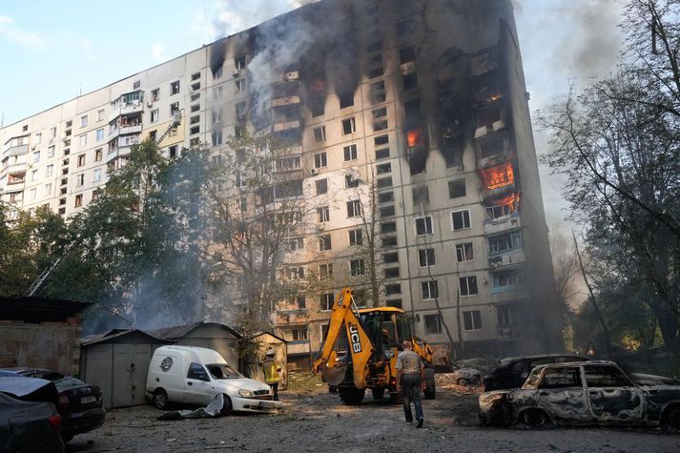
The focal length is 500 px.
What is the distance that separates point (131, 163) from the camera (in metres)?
35.8

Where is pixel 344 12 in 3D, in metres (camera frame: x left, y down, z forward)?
(-0.52, -23.39, 54.31)

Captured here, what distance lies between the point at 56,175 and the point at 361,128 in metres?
45.3

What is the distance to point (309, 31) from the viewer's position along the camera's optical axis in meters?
55.5

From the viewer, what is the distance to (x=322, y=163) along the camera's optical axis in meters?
51.1

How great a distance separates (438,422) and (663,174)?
11.8 metres

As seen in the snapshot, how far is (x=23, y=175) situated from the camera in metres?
71.8

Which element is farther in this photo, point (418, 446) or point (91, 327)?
point (91, 327)

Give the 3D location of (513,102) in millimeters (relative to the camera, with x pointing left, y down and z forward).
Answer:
(-15716, -11226, 44906)

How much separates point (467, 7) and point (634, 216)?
37.5m

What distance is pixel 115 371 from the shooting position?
16.4 m

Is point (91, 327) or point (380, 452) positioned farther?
point (91, 327)

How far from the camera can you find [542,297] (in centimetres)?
4312

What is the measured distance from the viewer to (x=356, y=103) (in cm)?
5088

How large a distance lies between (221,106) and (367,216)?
2336 centimetres

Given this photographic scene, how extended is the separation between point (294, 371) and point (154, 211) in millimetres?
14206

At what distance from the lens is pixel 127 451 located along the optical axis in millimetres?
8531

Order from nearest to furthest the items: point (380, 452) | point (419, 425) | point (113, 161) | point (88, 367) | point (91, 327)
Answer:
point (380, 452), point (419, 425), point (88, 367), point (91, 327), point (113, 161)

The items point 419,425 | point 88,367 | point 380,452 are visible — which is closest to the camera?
point 380,452

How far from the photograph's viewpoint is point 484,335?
4028 centimetres

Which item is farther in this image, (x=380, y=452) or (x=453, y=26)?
(x=453, y=26)

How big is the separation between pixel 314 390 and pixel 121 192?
69.4 ft

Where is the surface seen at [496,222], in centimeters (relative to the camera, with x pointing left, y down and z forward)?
(-1307, -32, 4144)
